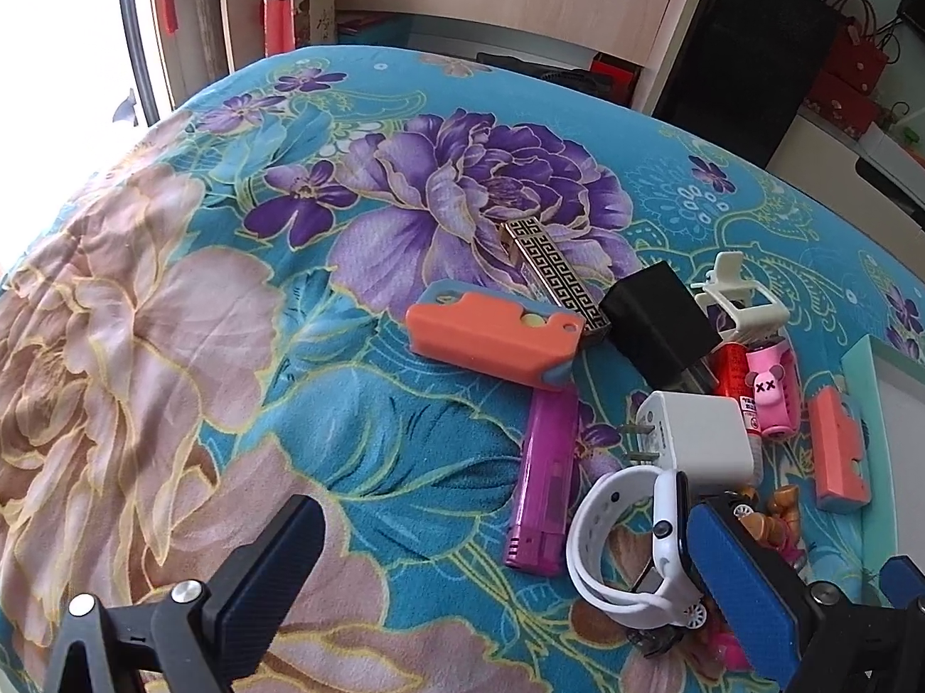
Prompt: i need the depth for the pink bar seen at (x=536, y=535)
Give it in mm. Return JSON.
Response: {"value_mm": 142}

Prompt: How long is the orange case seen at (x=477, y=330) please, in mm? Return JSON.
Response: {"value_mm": 68}

